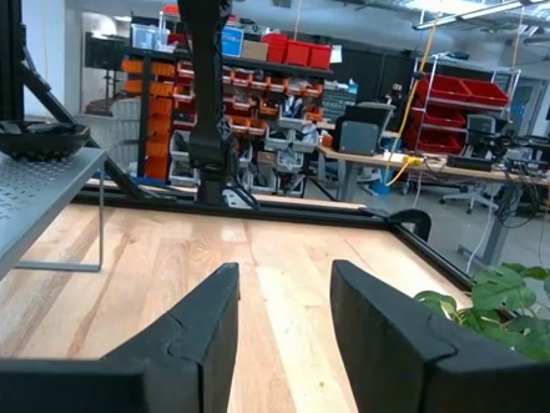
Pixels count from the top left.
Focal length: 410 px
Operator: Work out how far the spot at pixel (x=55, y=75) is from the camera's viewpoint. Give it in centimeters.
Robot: approximately 420.0 centimeters
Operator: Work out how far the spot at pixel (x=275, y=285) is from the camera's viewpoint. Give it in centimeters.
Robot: approximately 53.5 centimeters
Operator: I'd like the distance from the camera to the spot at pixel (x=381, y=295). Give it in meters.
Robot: approximately 0.084 meters
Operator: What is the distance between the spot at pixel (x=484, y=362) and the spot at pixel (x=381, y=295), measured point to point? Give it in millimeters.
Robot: approximately 26 millimeters
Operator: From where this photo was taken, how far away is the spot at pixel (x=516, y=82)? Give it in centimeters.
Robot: approximately 462.5 centimeters
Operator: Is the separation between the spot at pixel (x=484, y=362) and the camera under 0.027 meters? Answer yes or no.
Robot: no
